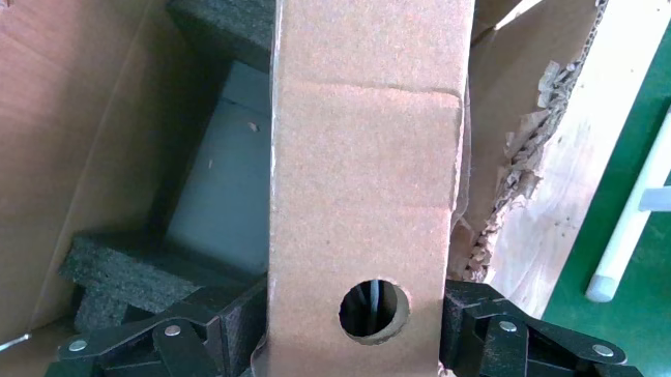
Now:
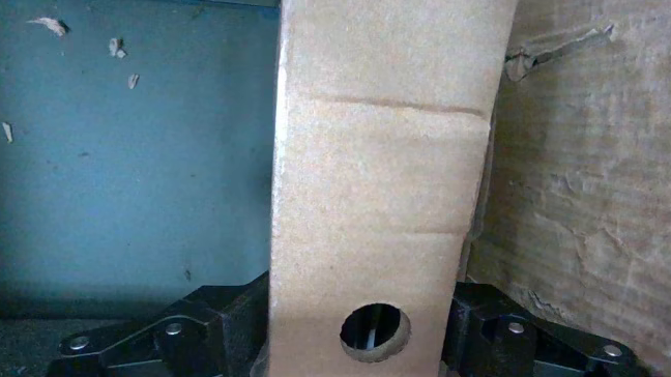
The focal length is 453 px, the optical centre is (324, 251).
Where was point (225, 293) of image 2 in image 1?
on the gripper
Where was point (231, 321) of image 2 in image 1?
on the gripper
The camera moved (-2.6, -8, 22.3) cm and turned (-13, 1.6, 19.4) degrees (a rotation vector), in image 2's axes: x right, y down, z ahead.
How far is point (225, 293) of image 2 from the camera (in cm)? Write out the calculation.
In image 1: it moves with the camera, so can't triangulate
Estimated depth ≈ 13.1 cm
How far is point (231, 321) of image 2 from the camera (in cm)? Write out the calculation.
In image 1: it moves with the camera, so can't triangulate
Estimated depth ≈ 12.0 cm
